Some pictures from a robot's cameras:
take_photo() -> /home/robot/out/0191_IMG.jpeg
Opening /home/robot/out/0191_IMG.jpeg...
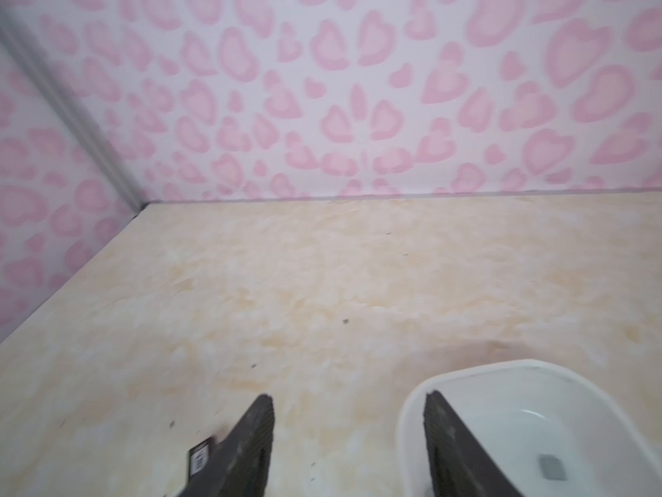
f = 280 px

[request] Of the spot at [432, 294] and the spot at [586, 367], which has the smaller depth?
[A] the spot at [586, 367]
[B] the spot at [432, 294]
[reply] [A] the spot at [586, 367]
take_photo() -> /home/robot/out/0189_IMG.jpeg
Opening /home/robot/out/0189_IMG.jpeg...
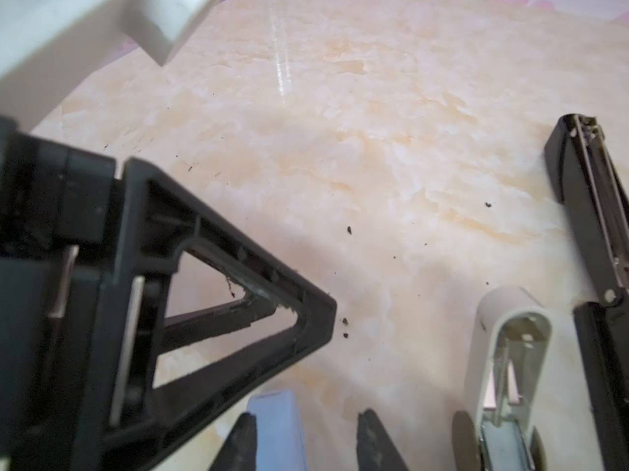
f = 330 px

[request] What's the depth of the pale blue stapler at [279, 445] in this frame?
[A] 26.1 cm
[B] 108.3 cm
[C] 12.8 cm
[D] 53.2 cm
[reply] [C] 12.8 cm
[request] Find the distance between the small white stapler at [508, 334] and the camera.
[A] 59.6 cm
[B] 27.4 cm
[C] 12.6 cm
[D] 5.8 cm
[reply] [C] 12.6 cm
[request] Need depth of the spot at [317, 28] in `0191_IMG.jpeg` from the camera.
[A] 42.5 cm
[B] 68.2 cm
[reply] [A] 42.5 cm
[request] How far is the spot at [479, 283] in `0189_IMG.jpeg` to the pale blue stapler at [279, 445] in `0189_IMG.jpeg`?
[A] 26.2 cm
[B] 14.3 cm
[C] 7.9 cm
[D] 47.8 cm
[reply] [B] 14.3 cm
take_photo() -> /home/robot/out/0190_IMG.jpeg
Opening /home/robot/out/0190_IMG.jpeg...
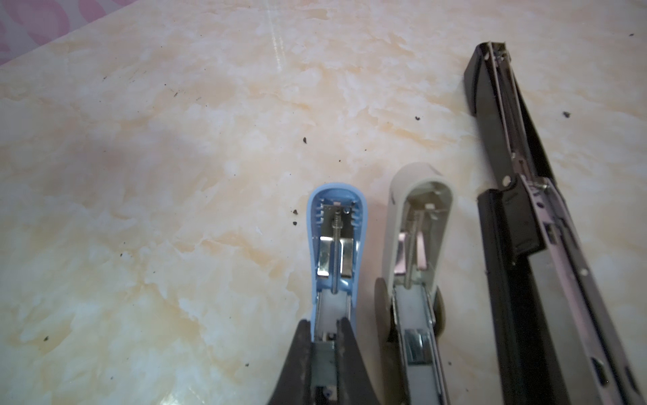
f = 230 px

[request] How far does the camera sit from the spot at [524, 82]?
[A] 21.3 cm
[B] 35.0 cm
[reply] [A] 21.3 cm
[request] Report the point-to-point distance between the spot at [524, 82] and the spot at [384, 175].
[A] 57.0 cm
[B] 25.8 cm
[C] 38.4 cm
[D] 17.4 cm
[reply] [D] 17.4 cm
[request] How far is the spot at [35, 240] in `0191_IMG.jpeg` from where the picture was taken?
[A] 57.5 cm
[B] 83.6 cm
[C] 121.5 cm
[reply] [A] 57.5 cm
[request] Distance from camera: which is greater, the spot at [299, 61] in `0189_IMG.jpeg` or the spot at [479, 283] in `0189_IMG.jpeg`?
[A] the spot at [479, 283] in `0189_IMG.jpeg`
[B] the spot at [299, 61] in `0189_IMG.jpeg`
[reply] [B] the spot at [299, 61] in `0189_IMG.jpeg`
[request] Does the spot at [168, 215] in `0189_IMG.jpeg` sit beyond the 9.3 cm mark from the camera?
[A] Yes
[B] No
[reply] [B] No
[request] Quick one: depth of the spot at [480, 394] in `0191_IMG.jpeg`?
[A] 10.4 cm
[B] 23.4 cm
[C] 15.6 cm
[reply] [B] 23.4 cm
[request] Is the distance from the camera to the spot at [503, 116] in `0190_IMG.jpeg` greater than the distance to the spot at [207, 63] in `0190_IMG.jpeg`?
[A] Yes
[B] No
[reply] [B] No
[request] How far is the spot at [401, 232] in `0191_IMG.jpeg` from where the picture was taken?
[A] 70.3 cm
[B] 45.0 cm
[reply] [B] 45.0 cm
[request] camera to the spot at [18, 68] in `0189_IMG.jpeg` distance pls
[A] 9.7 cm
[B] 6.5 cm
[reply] [B] 6.5 cm
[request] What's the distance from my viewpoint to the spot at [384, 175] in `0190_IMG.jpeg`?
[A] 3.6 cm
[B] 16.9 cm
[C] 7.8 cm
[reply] [B] 16.9 cm
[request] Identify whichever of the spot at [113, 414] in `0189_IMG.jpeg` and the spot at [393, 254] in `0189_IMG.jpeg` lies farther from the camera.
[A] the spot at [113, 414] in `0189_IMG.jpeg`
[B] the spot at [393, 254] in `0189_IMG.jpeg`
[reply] [B] the spot at [393, 254] in `0189_IMG.jpeg`
